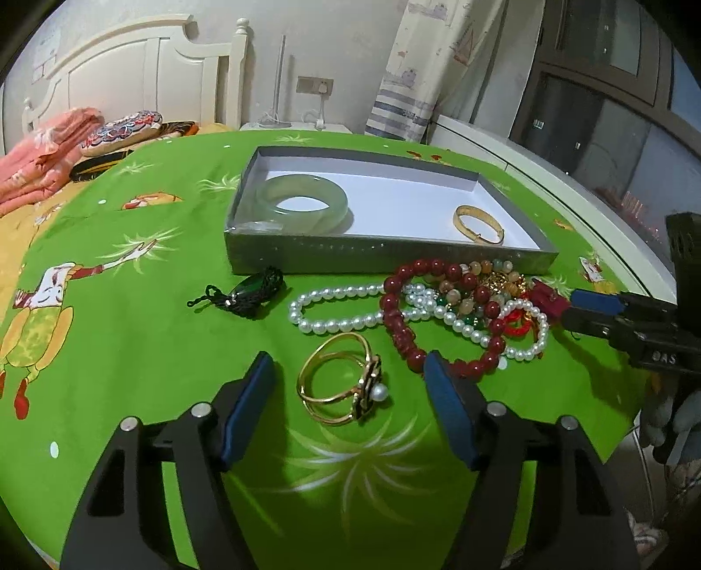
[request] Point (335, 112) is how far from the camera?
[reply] 1.165 m.
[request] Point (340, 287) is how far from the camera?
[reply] 0.164 m.
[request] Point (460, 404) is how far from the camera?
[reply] 0.076 m.
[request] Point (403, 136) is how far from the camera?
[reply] 0.973 m.
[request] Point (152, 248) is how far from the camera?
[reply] 0.164 m.
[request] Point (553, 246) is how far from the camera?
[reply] 0.219 m.
